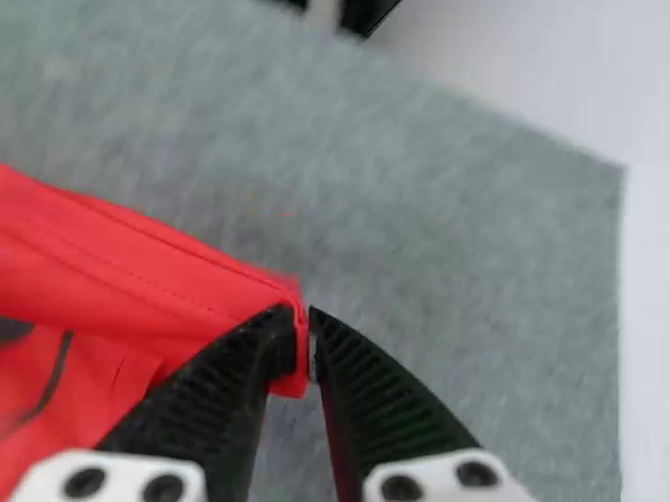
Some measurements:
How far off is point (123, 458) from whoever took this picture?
0.076 m
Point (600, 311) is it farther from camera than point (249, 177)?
Yes
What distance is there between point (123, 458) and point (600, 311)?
0.434 m
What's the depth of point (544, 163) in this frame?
0.427 m
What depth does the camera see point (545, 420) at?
0.376 m
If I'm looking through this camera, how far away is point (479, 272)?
0.378 m
